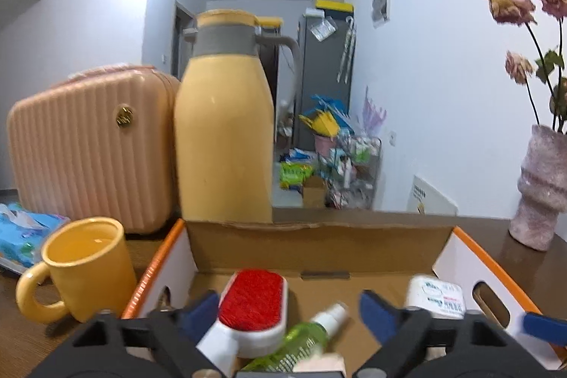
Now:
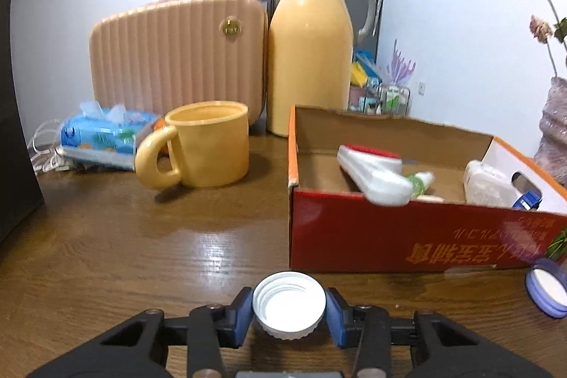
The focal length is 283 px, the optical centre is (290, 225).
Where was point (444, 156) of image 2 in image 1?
[384, 263]
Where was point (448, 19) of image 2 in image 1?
[419, 62]
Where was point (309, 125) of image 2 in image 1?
[205, 240]
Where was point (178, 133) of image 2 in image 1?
[49, 271]
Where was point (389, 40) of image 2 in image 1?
[360, 87]
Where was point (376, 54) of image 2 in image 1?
[349, 101]
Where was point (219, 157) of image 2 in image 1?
[92, 297]
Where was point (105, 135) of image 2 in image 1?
[10, 247]
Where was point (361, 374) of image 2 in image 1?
on the gripper
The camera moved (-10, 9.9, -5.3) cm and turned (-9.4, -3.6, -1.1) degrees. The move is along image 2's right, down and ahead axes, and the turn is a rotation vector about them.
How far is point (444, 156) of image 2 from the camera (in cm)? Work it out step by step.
In image 1: (384, 263)
Lens distortion: too large to triangulate
Depth by eye ≈ 37.8 cm
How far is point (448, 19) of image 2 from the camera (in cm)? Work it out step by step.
In image 1: (419, 62)
Lens distortion: too large to triangulate
Depth by eye ≈ 109.6 cm
